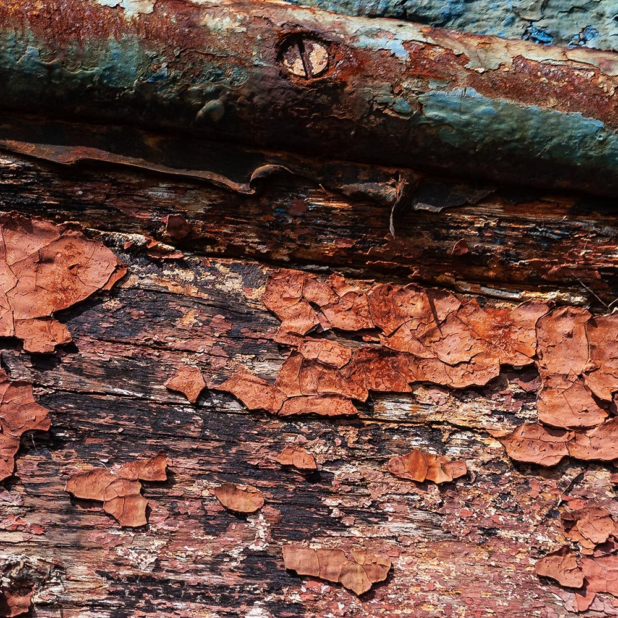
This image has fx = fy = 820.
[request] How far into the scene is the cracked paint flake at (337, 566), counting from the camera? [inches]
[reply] 6.4
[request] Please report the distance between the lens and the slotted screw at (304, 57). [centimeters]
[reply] 16.9
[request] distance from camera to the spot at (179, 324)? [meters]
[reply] 0.174
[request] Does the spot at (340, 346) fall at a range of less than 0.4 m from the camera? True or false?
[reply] true
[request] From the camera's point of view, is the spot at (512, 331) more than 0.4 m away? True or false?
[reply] false
